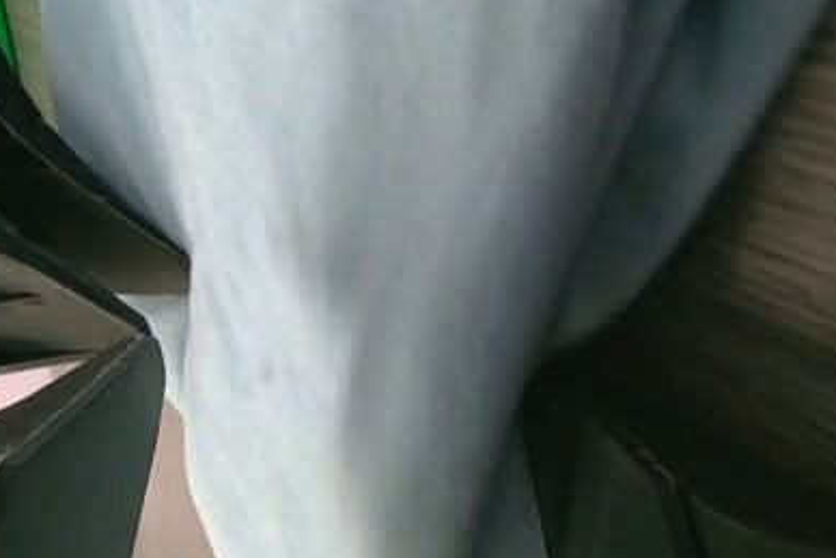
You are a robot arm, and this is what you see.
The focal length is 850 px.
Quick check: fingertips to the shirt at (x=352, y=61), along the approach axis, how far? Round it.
0.02 m
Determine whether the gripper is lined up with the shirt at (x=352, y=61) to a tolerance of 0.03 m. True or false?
False
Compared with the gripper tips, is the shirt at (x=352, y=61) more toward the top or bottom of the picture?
Top
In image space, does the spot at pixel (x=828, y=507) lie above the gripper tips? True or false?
False
